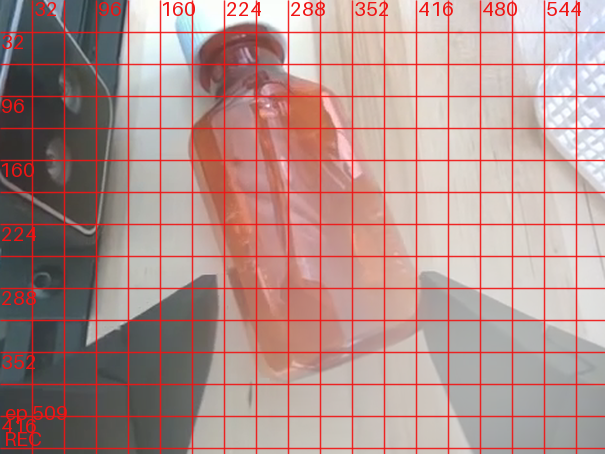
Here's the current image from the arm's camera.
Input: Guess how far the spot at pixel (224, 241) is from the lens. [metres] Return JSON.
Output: {"estimate_m": 0.101}
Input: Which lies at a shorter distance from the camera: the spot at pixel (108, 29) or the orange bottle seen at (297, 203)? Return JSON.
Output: {"estimate": "orange bottle seen at (297, 203)"}
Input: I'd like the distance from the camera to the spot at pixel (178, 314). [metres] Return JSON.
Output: {"estimate_m": 0.080}
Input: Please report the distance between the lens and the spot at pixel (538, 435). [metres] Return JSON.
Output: {"estimate_m": 0.070}
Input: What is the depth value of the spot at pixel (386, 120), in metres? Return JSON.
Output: {"estimate_m": 0.138}
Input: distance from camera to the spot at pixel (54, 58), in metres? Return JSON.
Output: {"estimate_m": 0.087}
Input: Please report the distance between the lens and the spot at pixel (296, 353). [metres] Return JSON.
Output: {"estimate_m": 0.091}
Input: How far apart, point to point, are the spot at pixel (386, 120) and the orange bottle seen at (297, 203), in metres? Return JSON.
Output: {"estimate_m": 0.059}
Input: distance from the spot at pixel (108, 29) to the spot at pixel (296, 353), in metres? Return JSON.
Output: {"estimate_m": 0.121}
